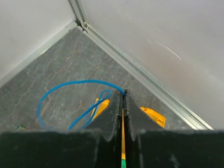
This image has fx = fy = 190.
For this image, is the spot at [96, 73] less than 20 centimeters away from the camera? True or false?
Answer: false
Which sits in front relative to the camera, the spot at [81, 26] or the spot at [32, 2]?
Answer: the spot at [32, 2]
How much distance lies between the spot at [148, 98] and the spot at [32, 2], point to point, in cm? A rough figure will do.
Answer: ~41 centimeters
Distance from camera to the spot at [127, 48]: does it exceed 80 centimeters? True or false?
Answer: false
